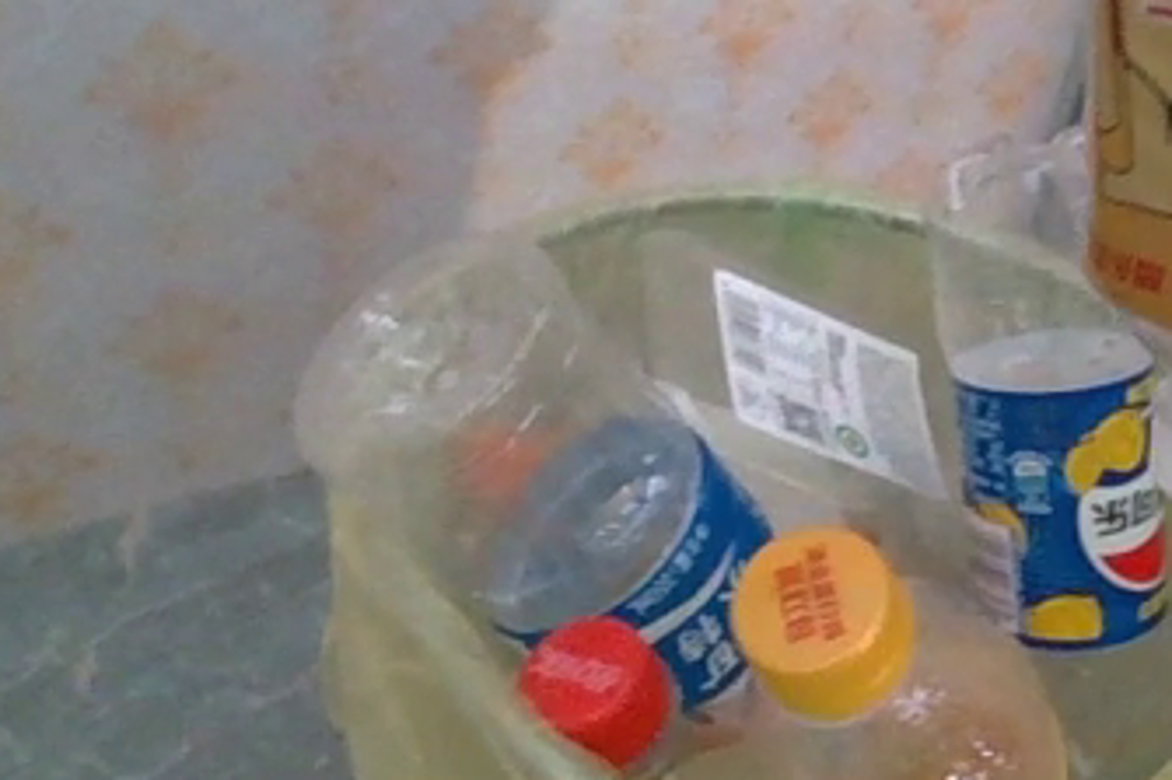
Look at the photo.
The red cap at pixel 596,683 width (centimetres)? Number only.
3.1
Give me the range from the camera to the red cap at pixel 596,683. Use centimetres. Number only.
28.2
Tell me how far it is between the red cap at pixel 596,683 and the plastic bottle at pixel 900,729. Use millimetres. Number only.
65
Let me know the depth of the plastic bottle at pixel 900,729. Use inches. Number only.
10.2
